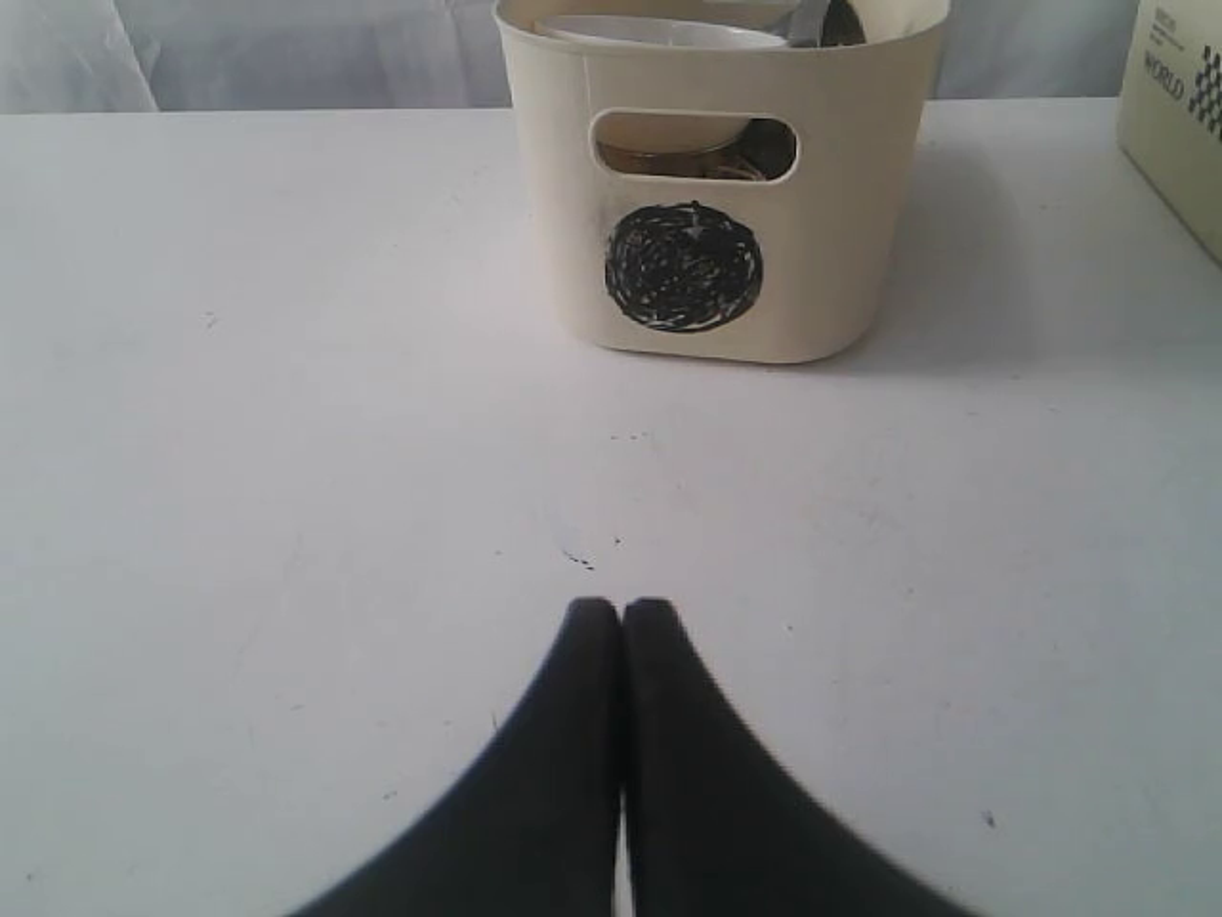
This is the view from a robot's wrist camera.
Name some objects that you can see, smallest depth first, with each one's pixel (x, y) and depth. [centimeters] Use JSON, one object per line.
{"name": "beige plastic bin", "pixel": [802, 256], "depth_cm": 37.6}
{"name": "white plastic object", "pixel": [682, 134], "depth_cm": 38.2}
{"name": "beige box", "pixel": [1171, 98], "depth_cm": 50.3}

